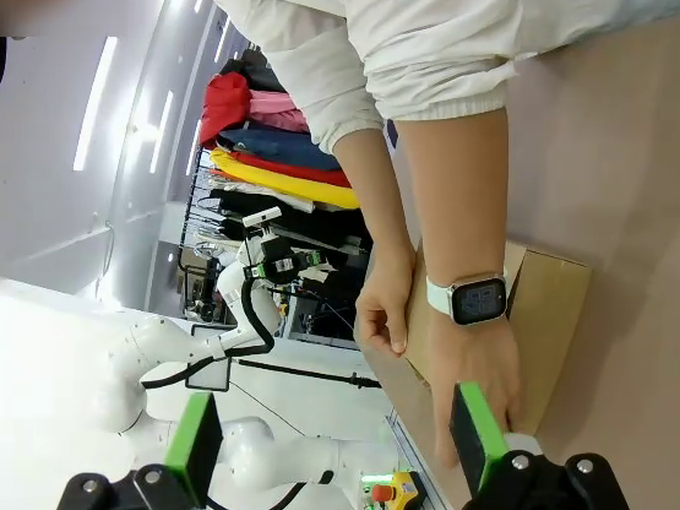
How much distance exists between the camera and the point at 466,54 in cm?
28.4

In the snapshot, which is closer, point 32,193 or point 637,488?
point 637,488

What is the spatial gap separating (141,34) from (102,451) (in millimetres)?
3574

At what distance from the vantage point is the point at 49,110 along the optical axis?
2303 millimetres

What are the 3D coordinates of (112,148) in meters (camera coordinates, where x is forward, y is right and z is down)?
(3.641, -2.095, -0.994)

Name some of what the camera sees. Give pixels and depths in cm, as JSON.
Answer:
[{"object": "box", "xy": [554, 303], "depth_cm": 36.9}, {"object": "watch", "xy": [474, 298], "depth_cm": 33.6}]

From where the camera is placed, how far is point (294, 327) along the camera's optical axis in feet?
10.962

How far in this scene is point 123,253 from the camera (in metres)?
4.631

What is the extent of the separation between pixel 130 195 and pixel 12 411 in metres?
3.188

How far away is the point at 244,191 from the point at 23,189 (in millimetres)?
1529

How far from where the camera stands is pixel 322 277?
2.184m

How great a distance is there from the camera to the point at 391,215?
1.979 feet

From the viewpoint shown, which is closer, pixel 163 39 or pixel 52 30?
pixel 52 30

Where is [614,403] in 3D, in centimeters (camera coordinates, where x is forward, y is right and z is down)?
(30.8, 23.2, 12.3)

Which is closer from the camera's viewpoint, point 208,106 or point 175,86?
point 208,106

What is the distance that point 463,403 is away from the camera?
12.9 centimetres

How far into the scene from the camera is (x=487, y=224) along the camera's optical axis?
331 mm

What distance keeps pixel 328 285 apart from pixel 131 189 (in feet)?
10.689
